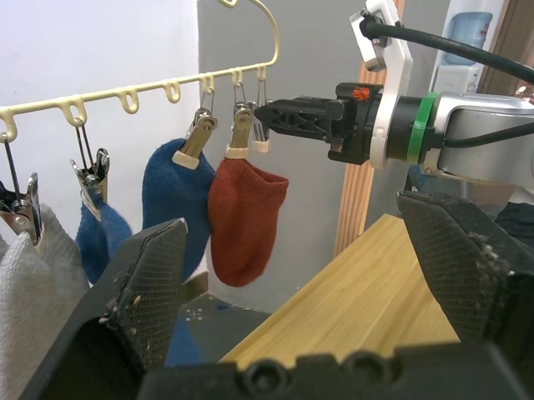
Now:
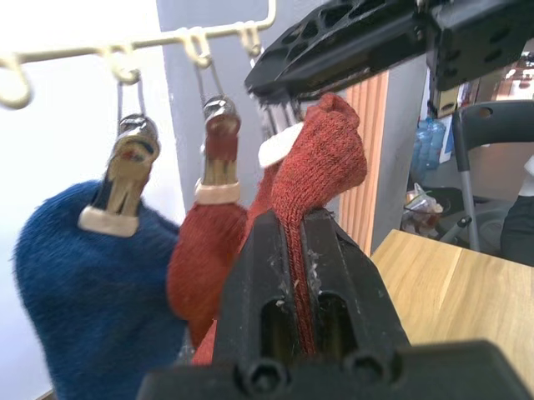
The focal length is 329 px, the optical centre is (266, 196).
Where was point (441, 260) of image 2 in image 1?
hidden
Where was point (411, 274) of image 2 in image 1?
[395, 246]
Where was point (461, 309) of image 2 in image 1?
hidden
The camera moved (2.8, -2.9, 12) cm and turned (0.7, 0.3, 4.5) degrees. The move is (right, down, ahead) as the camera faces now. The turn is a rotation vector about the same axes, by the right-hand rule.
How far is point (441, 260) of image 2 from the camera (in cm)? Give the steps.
In image 1: hidden, so can't triangulate
Estimated depth ≈ 45.8 cm
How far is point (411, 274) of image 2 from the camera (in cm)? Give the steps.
In image 1: (395, 246)
Lens distortion: small
Without the rotation = (395, 246) rotated by (-0.7, -0.3, -4.5) degrees = (397, 240)
Shift in y = 240 − 274 = -34 px
Pixels from centre = 240 − 196 = 44 px
Depth = (focal length × move down − pixels from centre × move ahead) ÷ shift = (329 × (-2.9) − 44 × 12) ÷ (-34) = (-954.1 − 528) ÷ (-34) = -1482.1 ÷ (-34) = 43.6 cm
